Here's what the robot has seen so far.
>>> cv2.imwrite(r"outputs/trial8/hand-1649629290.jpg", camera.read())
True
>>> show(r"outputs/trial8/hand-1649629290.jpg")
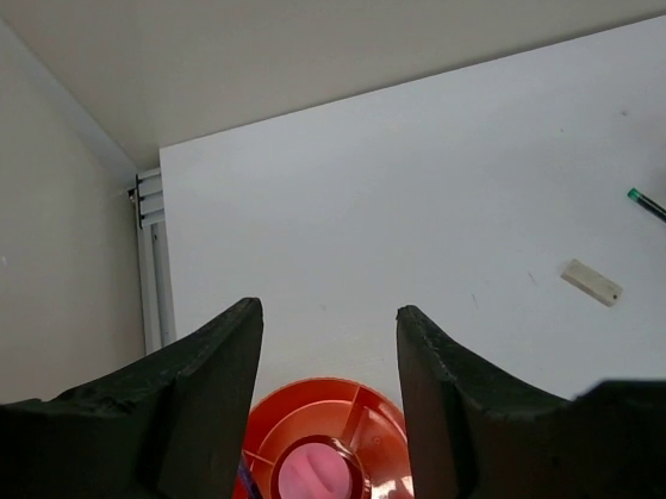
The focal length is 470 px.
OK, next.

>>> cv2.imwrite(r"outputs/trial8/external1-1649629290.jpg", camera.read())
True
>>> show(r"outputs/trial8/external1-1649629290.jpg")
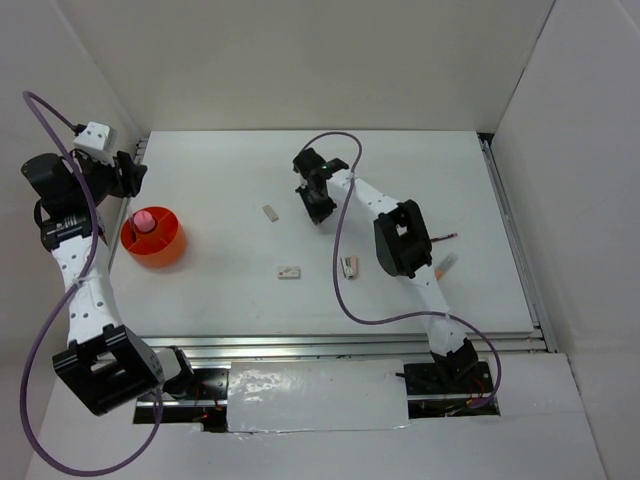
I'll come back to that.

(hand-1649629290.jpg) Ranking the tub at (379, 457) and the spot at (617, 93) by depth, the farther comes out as the spot at (617, 93).
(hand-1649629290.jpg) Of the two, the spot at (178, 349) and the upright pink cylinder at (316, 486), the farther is the upright pink cylinder at (316, 486).
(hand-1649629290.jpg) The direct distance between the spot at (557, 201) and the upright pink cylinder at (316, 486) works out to 0.409 meters.
